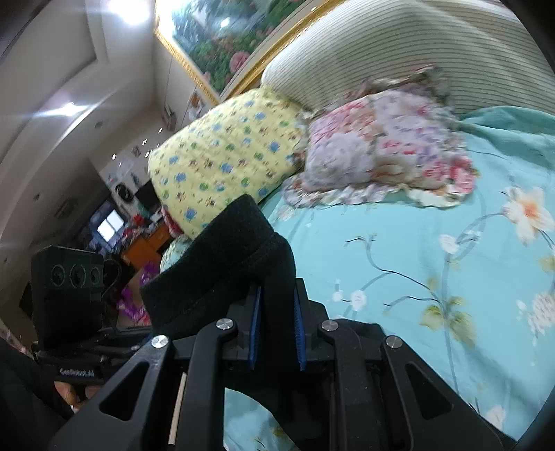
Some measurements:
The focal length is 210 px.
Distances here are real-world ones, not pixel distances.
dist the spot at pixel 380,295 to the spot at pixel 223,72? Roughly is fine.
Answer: About 133 cm.
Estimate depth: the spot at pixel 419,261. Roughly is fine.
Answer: About 24 cm.
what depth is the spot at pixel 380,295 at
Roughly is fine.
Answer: About 25 cm.
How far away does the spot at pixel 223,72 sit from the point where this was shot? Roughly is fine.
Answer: About 98 cm.
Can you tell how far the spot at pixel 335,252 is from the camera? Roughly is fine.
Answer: About 36 cm.
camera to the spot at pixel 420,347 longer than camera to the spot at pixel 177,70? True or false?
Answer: False.
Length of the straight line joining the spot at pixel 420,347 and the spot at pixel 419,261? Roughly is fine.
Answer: About 12 cm.
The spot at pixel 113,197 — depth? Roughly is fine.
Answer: About 222 cm.
